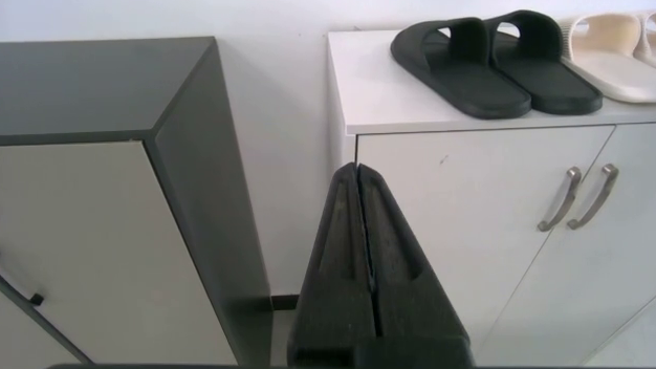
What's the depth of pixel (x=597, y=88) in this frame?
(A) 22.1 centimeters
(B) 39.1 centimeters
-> B
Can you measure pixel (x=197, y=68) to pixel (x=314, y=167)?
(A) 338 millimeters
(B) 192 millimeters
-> A
